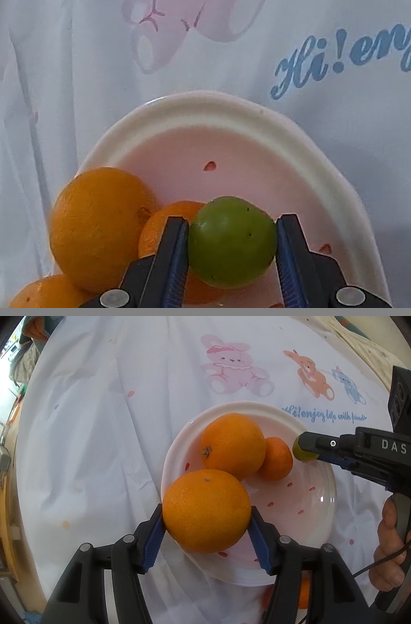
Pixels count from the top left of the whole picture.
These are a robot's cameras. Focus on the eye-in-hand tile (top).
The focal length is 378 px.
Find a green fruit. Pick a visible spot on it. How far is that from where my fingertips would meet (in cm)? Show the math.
Where the fingertips would meet: pixel (234, 235), depth ≈ 12.9 cm
Green fruit: pixel (232, 240), depth ≈ 11.6 cm
Ahead = object depth − fingertip depth = 11.6 − 12.9 = -1.3 cm
Right of the fingertips ≈ -0.1 cm
Down from the fingertips ≈ -0.2 cm
Total distance = √(ahead² + right² + down²) = √((-1.3)² + (-0.1)² + (-0.2)²) = 1.3 cm
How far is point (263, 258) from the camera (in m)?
0.12
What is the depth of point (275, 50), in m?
0.17
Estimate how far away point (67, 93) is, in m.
0.25
